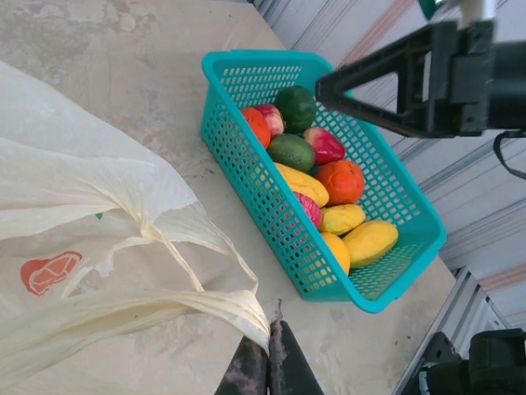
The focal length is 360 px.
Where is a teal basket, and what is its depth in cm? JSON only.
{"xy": [245, 77], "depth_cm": 48.7}
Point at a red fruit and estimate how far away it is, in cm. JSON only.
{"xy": [328, 149], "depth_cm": 55.4}
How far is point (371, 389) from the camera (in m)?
0.454
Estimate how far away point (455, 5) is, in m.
0.237
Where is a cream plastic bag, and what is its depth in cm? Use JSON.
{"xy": [65, 192], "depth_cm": 29.3}
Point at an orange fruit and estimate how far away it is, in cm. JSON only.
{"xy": [341, 177], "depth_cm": 53.1}
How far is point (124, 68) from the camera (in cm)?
48.6
